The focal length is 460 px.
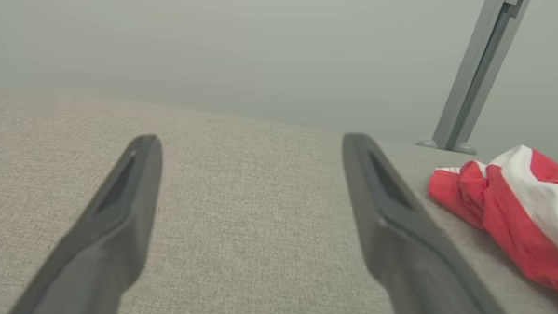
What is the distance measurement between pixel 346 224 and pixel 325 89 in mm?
454

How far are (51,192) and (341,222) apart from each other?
207 mm

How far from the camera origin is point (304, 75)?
0.761 m

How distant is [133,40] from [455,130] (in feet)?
1.879

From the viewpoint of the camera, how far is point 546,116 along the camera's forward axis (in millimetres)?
805

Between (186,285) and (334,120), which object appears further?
(334,120)

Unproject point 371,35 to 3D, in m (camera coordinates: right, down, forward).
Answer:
(0.146, -0.190, 0.723)

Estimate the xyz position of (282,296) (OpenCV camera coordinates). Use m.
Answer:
(0.002, 0.080, 0.283)

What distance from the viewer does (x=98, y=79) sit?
77.2 centimetres

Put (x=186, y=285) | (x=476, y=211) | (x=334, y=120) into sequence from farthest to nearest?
(x=334, y=120), (x=476, y=211), (x=186, y=285)

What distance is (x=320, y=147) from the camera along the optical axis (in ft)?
1.462

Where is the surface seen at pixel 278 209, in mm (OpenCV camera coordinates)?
(-1, 38, 349)

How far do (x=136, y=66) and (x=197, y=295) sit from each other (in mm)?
570

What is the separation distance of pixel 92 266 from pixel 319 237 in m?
0.266

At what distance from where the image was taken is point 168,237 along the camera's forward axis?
306 mm

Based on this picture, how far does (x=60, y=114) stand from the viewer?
16.84 inches

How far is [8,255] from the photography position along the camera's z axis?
0.274 meters

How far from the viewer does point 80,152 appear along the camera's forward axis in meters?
0.375

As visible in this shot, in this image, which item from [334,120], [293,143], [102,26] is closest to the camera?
[293,143]

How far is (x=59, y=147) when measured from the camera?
1.233ft

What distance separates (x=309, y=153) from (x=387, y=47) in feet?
1.236

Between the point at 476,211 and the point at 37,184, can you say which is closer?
the point at 37,184

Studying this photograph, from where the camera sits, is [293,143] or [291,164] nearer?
[291,164]
